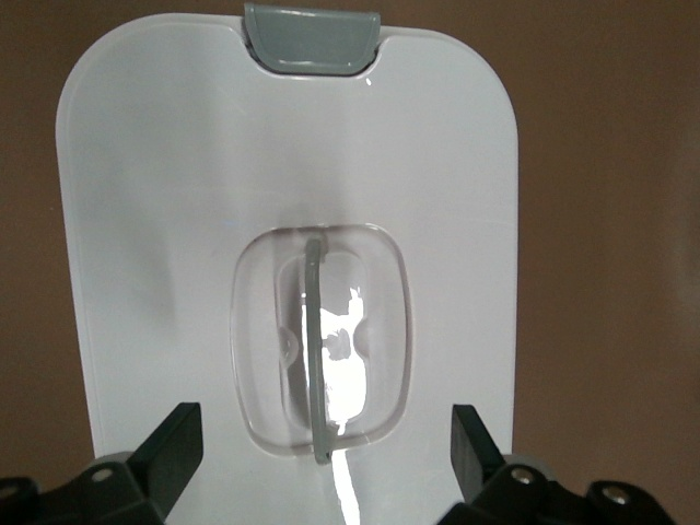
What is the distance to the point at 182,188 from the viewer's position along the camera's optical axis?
7.88 inches

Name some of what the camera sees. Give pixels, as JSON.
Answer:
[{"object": "clear recessed handle", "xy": [316, 340]}]

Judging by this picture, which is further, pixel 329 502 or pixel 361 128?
pixel 329 502

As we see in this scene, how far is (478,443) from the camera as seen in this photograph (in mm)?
122

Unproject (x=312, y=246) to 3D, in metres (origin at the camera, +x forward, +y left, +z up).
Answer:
(0.220, 0.021, 0.011)

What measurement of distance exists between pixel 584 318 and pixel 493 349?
25.8 centimetres

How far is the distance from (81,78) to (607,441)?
58.2cm

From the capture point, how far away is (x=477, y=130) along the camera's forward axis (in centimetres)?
23.1

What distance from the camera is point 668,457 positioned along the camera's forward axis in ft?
1.673

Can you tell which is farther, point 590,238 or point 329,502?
point 590,238

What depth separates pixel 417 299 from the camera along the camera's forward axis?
0.238 metres

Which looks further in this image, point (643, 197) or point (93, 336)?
point (643, 197)

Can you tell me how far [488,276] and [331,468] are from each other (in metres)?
0.142

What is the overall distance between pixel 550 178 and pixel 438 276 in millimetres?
253

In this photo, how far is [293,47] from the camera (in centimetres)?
19.9

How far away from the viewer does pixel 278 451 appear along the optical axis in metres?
0.233

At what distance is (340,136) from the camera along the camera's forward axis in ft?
0.701

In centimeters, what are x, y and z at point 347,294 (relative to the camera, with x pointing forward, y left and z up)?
(22.9, 0.3, -1.5)
